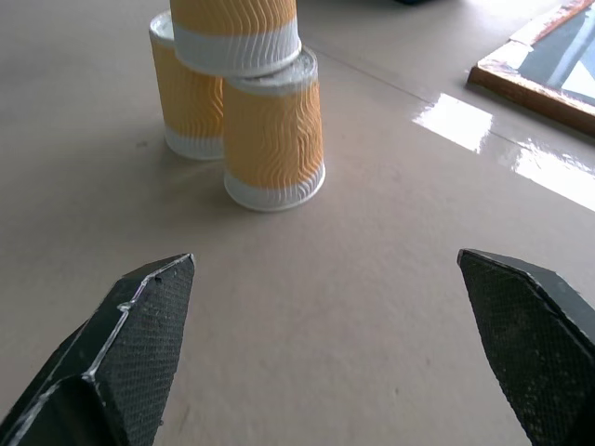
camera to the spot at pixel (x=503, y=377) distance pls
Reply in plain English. The camera is 3.2 inches from the spot at pixel (x=503, y=377).
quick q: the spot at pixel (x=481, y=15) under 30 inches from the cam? Yes
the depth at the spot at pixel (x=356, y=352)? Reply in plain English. I'd estimate 7.5 inches.
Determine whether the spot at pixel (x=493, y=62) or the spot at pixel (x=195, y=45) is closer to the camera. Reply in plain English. Going with the spot at pixel (x=195, y=45).
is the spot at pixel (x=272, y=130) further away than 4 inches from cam Yes
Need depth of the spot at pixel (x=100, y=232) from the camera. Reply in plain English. The spot at pixel (x=100, y=232) sits about 9.7 inches away.
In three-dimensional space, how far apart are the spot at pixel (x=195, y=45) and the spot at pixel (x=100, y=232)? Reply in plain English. About 5.4 inches apart.
